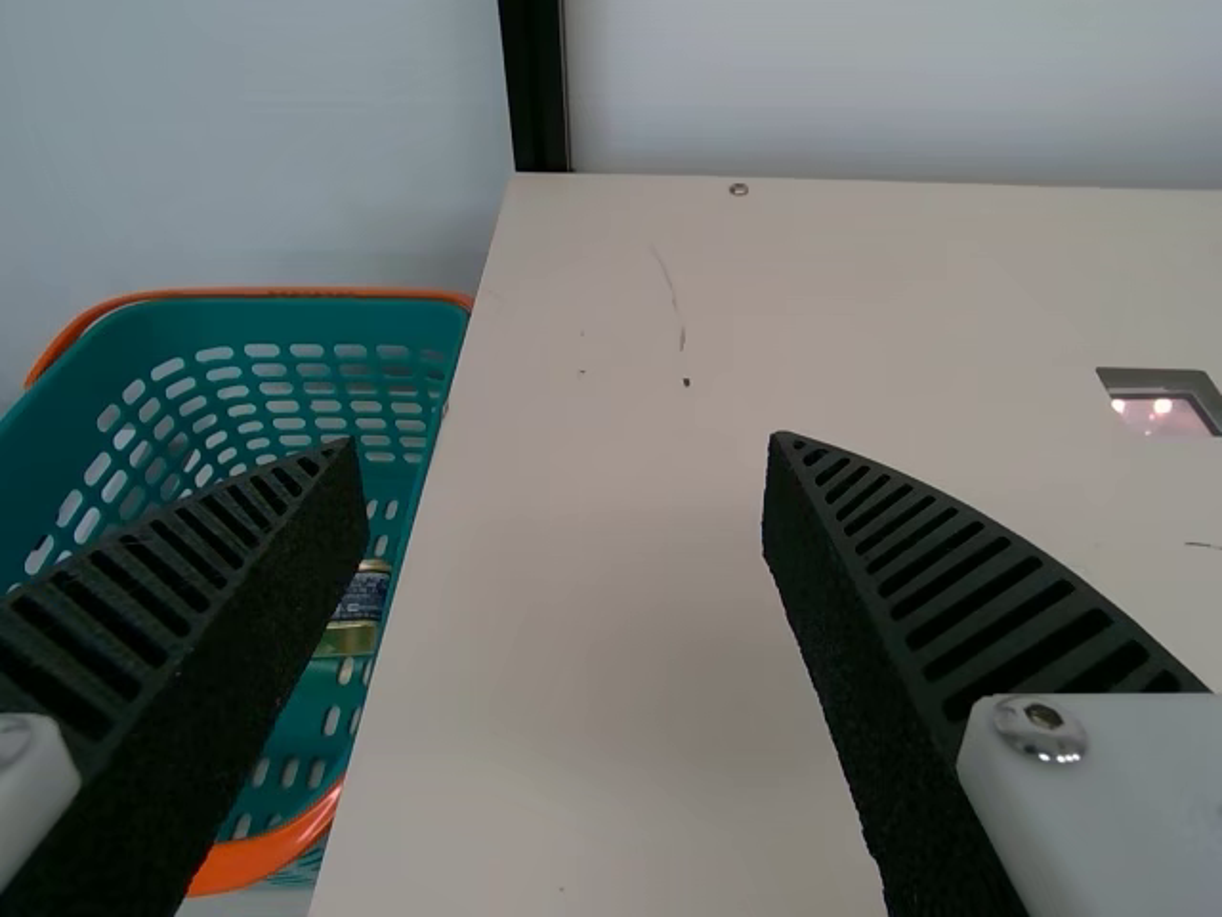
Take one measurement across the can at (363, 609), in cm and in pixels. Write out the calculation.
Actual size ≈ 7.1 cm
Edge pixels: (343, 654), (386, 562)
Size in the image = sqrt((386 - 343)^2 + (654 - 562)^2) = 102 px
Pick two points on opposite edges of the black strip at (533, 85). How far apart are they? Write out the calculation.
Actual size ≈ 4.0 cm
Edge pixels: (507, 87), (564, 84)
Size in the image = sqrt((564 - 507)^2 + (87 - 84)^2) = 57 px
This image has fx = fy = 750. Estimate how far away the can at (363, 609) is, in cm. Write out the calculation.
Distance from the camera = focal length * actual size / size in the image = 750 * 7.1 / 102 = 52.2 cm
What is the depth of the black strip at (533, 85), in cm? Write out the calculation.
Distance from the camera = focal length * actual size / size in the image = 750 * 4.0 / 57 = 52.6 cm
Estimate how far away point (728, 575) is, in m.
0.329
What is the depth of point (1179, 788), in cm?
6.1
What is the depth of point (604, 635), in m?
0.310
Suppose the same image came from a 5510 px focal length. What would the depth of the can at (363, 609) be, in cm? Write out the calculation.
Distance from the camera = focal length * actual size / size in the image = 5510 * 7.1 / 102 = 383.5 cm
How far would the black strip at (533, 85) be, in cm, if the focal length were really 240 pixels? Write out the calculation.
Distance from the camera = focal length * actual size / size in the image = 240 * 4.0 / 57 = 16.8 cm
